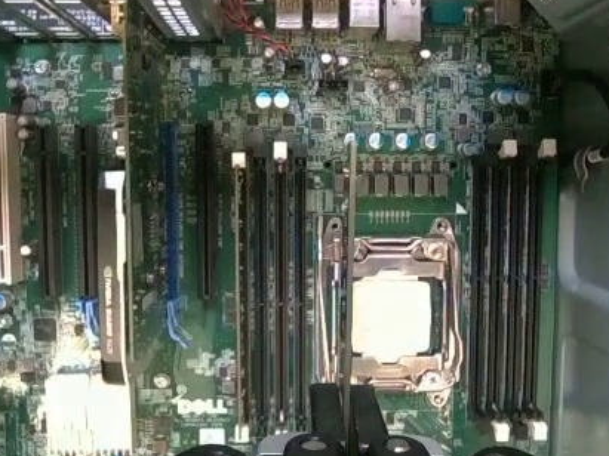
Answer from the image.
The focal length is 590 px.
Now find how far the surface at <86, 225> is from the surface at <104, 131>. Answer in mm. 50 millimeters.
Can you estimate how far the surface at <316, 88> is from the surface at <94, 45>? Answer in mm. 117 millimeters.
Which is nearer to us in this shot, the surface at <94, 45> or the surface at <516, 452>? The surface at <516, 452>.
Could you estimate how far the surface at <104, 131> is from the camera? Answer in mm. 300 millimeters.
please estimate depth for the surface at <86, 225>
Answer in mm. 298 millimeters.
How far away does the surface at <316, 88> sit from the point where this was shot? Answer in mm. 302 millimeters.
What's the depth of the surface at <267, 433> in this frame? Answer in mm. 310 millimeters.
